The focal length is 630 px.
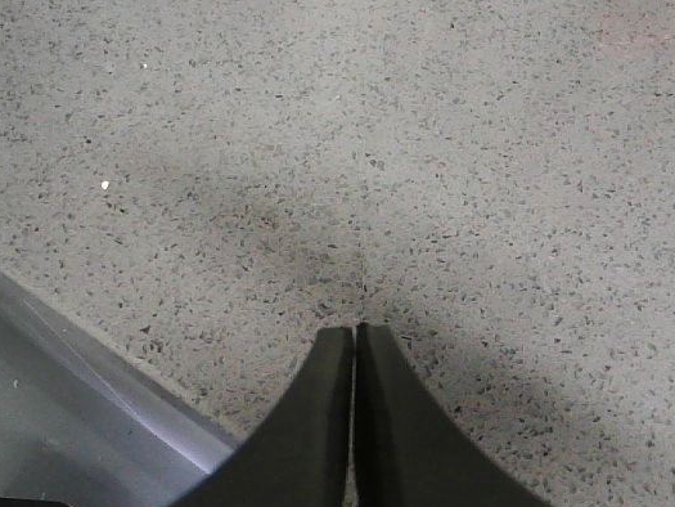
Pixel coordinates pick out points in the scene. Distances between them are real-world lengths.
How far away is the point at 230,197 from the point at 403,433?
0.19 meters

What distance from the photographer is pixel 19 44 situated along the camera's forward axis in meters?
0.29

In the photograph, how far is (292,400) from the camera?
87mm

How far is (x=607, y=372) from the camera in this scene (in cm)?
22.2

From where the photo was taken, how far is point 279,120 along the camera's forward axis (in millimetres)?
275

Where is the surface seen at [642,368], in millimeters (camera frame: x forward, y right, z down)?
(223, 107, 40)

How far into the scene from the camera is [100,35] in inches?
11.64

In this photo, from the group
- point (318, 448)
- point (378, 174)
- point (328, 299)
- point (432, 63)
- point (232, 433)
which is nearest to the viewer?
point (318, 448)

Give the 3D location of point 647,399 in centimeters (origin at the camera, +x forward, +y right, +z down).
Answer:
(21.8, 10.6, 5.0)

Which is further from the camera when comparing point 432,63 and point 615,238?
point 432,63

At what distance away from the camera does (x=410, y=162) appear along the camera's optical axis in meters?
0.27

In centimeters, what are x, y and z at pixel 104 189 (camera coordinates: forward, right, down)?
(25.8, -9.4, -2.6)

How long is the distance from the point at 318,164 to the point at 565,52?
134mm

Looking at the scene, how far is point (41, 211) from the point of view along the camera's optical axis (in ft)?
0.83

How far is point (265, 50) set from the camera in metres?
0.29

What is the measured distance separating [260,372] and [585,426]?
4.37 inches

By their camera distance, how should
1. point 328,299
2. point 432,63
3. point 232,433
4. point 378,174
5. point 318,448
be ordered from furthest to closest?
1. point 432,63
2. point 378,174
3. point 328,299
4. point 232,433
5. point 318,448

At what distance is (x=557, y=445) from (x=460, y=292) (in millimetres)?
60

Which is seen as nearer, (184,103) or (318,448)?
(318,448)

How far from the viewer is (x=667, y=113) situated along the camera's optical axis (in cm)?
27.9

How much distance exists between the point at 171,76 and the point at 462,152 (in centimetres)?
13.5

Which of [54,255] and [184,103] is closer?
[54,255]

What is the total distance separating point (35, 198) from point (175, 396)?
10.2 centimetres
